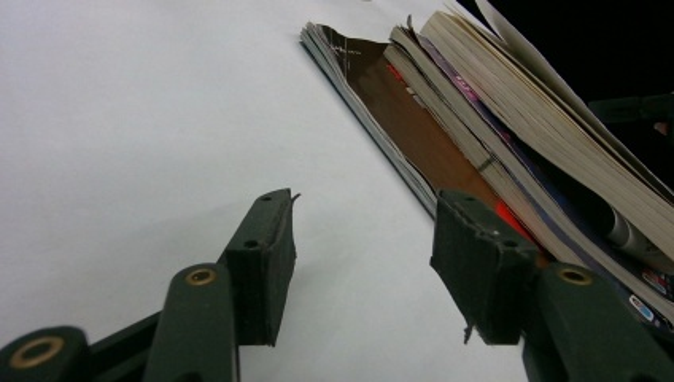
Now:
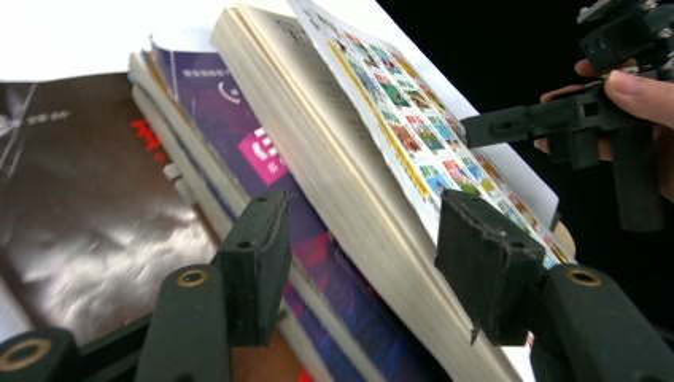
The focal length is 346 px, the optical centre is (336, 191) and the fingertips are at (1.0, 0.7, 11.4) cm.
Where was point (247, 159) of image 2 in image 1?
[458, 88]
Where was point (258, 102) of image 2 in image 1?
[458, 62]
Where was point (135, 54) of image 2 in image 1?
[396, 28]
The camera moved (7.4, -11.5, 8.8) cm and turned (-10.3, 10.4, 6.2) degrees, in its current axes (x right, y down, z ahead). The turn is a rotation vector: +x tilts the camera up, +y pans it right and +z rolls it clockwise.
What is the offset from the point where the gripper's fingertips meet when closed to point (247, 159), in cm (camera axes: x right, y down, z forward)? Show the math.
Same point in image 1: (458, 88)
Lens distortion: small
With the camera's turn undone = (458, 88) rotated by (10.3, -10.4, -6.2) degrees = (382, 12)
Shift in y = 12 - 159 = -147 px
Pixels from centre = 12 - 191 = -179 px
Depth = (focal length * move down - pixels from centre * move ahead) / shift = (346 * (-11.5) - (-179) * 8.8) / (-147) = (-3979 - (-1575.2)) / (-147) = -2403.8 / (-147) = 16.4 cm
Right of the camera = (x - centre x) * depth / focal length = (247 - 336) * 16.4 / 346 = -4.2 cm
Down from the camera = (y - centre y) * depth / focal length = (159 - 191) * 16.4 / 346 = -1.5 cm
From the fingertips = (right, down, depth) - fingertips = (-4.2, -1.5, 16.4) - (1.0, 0.7, 11.4) = (-5.2, -2.2, 5.0) cm
If I closed now, would that point be between the fingertips? no
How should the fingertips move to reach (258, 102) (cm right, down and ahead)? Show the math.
Same point in image 1: (458, 62)
Lens distortion: small
With the camera's turn undone = (458, 62) rotated by (10.3, -10.4, -6.2) degrees = (380, -17)
Shift in x = 380 - 258 = 122 px
Pixels from centre = 380 - 336 = 44 px
Depth = (focal length * move right - pixels from centre * move ahead) / shift = (346 * 7.4 - 44 * 8.8) / 122 = (2560.4 - 387.2) / 122 = 2173.2 / 122 = 17.8 cm
Right of the camera = (x - centre x) * depth / focal length = (258 - 336) * 17.8 / 346 = -4.0 cm
Down from the camera = (y - centre y) * depth / focal length = (102 - 191) * 17.8 / 346 = -4.6 cm
From the fingertips = (right, down, depth) - fingertips = (-4.0, -4.6, 17.8) - (1.0, 0.7, 11.4) = (-5.0, -5.3, 6.4) cm
If I closed now, would that point be between the fingertips? no
